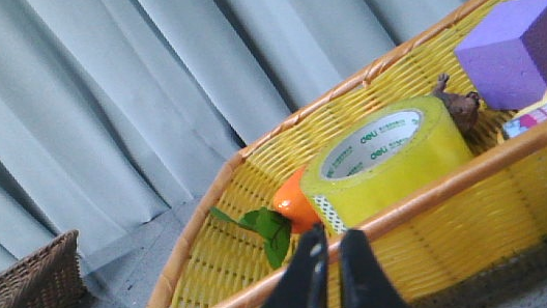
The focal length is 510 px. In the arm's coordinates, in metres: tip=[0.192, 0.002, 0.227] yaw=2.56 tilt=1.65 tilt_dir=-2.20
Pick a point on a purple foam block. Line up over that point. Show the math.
Purple foam block: pixel (529, 37)
Spot straight below the gripper: below the picture
Offset right in the picture: about 0.126 m
Offset up in the picture: about 0.220 m
Picture right, in the arm's axes = (cos(yaw), sin(yaw)) = (cos(2.56), sin(2.56)) = (-0.836, 0.549)
Picture up, in the arm's axes = (-sin(yaw), cos(yaw)) = (-0.549, -0.836)
Move = offset right * picture right + offset up * picture up = 0.126 * (-0.836, 0.549) + 0.220 * (-0.549, -0.836) = (-0.226, -0.115) m
Target = tip + move = (0.192, 0.002) + (-0.226, -0.115) = (-0.034, -0.113) m
Length of the move = sqrt((-0.226)^2 + (-0.115)^2) = 0.254 m
Lined up to begin with (within 0.02 m)? 0.254 >= 0.02, so no
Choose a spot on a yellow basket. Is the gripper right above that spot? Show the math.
Yellow basket: pixel (526, 188)
Spot straight below the gripper: below the picture
Offset right in the picture: about 0.058 m
Offset up in the picture: about 0.088 m
Picture right, in the arm's axes = (cos(yaw), sin(yaw)) = (cos(2.56), sin(2.56)) = (-0.836, 0.549)
Picture up, in the arm's axes = (-sin(yaw), cos(yaw)) = (-0.549, -0.836)
Move = offset right * picture right + offset up * picture up = 0.058 * (-0.836, 0.549) + 0.088 * (-0.549, -0.836) = (-0.097, -0.042) m
Target = tip + move = (0.192, 0.002) + (-0.097, -0.042) = (0.095, -0.040) m
Length of the move = sqrt((-0.097)^2 + (-0.042)^2) = 0.106 m
Lined up (within 0.02 m)? 0.106 >= 0.02, so no
